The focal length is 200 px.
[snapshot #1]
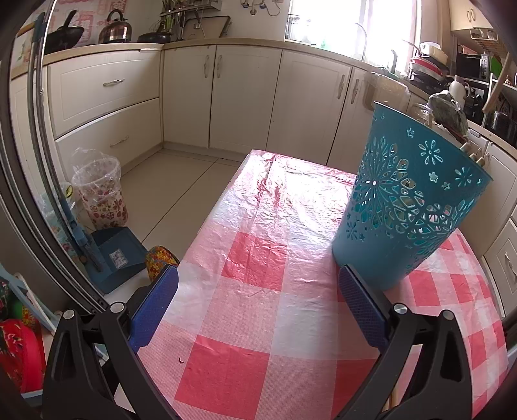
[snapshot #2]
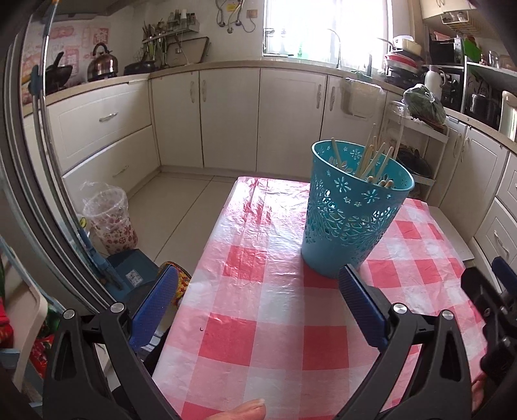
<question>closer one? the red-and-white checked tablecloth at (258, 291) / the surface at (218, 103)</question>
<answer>the red-and-white checked tablecloth at (258, 291)</answer>
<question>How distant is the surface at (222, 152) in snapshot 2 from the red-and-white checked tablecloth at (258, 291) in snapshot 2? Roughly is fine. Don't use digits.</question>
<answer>one thousand one hundred forty-four millimetres</answer>
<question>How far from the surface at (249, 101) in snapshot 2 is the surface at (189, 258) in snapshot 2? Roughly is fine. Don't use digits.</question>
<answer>nine hundred one millimetres</answer>
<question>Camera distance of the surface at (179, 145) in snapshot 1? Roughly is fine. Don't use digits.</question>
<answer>one thousand two hundred sixty-four millimetres</answer>
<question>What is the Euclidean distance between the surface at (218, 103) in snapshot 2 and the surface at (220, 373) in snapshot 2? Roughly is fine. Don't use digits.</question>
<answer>one thousand two hundred twenty-seven millimetres</answer>
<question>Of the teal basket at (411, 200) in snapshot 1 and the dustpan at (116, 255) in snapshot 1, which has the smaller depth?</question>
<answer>the teal basket</answer>
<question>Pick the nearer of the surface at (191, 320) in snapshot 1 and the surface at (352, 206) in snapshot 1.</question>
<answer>the surface at (191, 320) in snapshot 1</answer>
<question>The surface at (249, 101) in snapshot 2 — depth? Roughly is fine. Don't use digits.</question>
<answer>one thousand thirty millimetres</answer>
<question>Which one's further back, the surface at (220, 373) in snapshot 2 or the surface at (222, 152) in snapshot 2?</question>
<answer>the surface at (222, 152) in snapshot 2</answer>
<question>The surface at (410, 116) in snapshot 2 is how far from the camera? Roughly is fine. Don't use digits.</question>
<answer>six hundred eighty-five millimetres</answer>
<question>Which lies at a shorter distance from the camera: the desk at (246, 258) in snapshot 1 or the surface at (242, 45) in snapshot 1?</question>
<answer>the desk at (246, 258) in snapshot 1</answer>
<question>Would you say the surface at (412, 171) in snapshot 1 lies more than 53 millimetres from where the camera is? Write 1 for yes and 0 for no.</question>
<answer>1</answer>
